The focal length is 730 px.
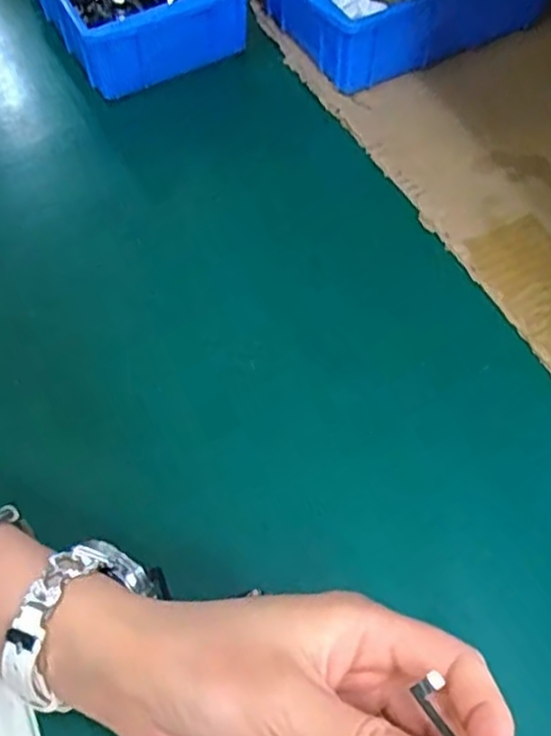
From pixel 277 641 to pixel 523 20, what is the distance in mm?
500

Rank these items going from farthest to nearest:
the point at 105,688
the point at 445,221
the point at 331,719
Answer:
1. the point at 445,221
2. the point at 105,688
3. the point at 331,719

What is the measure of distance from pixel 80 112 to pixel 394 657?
1.504 feet

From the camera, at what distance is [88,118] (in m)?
0.546

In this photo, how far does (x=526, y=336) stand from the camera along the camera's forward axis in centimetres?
42.6

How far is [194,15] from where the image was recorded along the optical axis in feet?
1.662

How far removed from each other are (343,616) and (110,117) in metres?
0.422

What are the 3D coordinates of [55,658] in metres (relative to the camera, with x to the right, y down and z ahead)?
(-0.080, 0.105, 0.267)

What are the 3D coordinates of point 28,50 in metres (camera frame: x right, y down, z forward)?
(-0.198, -0.254, 0.567)

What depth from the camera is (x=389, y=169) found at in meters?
0.489

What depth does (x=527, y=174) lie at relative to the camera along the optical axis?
0.490 m

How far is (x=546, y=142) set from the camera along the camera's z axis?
50.9 cm

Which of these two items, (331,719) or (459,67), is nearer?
(331,719)

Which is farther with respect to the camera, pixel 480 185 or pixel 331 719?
pixel 480 185

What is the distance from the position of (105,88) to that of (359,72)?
18.9 cm

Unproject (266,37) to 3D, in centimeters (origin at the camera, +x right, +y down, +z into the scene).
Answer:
(-0.7, -26.8, 58.0)

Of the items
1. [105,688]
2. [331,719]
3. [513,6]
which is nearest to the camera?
[331,719]

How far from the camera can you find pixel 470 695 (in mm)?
238

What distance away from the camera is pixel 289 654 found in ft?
0.813

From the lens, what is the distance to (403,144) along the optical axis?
506 mm

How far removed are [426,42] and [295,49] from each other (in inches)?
4.06

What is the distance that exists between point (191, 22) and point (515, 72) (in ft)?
0.803

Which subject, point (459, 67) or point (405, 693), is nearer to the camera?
point (405, 693)
